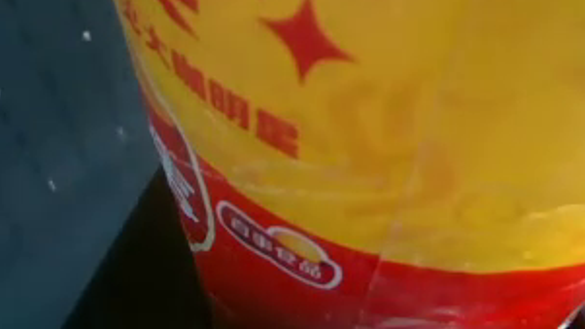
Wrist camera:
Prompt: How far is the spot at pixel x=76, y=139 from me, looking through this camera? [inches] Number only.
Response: 13.3

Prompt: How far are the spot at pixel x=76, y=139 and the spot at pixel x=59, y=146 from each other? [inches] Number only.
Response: 0.4

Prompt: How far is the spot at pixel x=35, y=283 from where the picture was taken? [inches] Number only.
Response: 13.2

